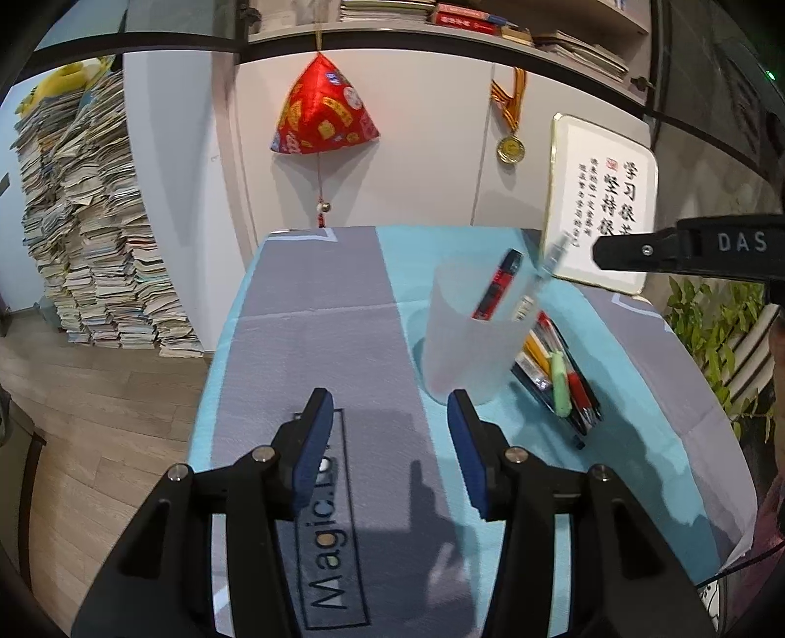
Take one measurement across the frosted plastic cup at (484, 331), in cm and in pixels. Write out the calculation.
Real span ≈ 6.7 cm
Edge pixels: (426, 322), (525, 338)
Span in pixels = sqrt((525 - 426)^2 + (338 - 322)^2) = 100 px
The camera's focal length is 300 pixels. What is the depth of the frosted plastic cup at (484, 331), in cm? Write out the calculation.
Distance = focal length * real span / span in pixels = 300 * 6.7 / 100 = 20.1 cm
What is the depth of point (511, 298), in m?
0.208
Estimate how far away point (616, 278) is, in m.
0.356
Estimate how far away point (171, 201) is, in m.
0.487
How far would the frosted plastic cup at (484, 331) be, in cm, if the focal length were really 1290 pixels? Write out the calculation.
Distance = focal length * real span / span in pixels = 1290 * 6.7 / 100 = 86.4 cm
